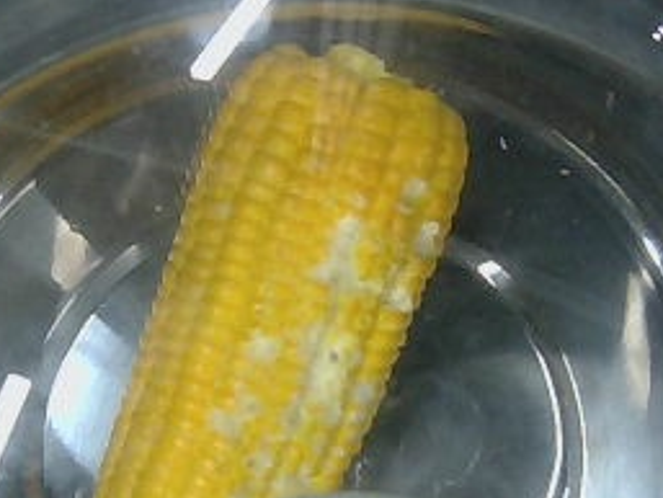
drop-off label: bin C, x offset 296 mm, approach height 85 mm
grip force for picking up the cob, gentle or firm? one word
Gentle
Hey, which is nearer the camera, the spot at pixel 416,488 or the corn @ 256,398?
the corn @ 256,398
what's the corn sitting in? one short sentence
It's in a shiny, rounded container that looks like a metal pot or bowl.
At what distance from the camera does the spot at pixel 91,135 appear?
24.5 centimetres
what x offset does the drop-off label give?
296 mm
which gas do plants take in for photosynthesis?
Carbon dioxide
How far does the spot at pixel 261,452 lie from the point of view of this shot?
22.8 centimetres
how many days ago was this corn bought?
Can't tell from the photo
